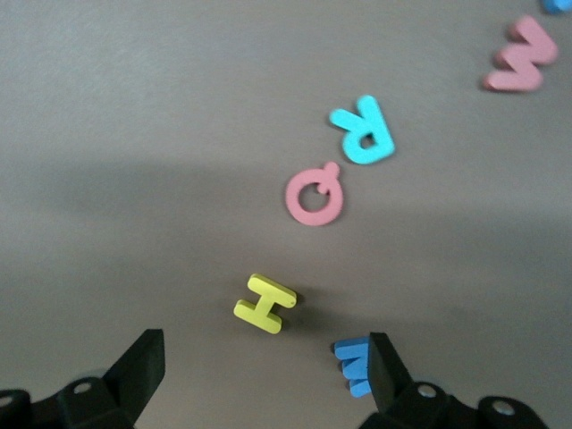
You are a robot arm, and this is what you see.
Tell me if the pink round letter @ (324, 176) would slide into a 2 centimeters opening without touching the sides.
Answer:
No
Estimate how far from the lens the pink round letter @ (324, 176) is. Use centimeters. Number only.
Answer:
19.4
